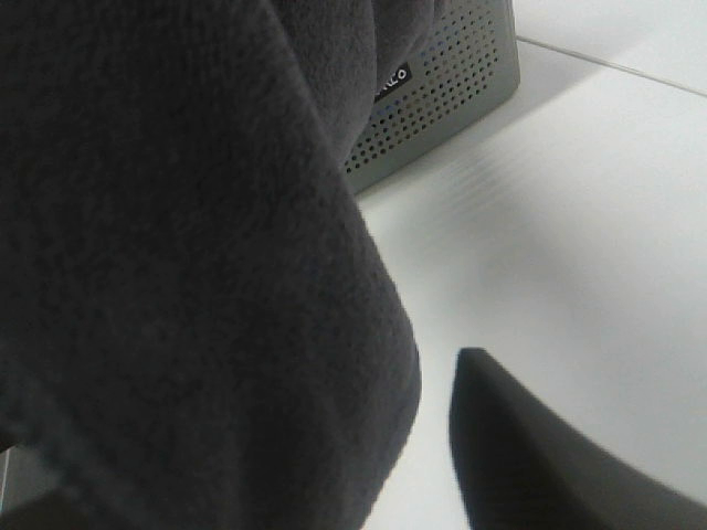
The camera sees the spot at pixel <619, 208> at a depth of 37.7 cm.
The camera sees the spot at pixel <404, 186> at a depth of 45.8 cm.
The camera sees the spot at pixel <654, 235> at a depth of 35.7 cm.
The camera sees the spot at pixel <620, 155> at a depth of 40.4 cm.
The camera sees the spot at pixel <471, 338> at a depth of 35.3 cm.
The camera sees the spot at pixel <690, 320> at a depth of 31.7 cm.
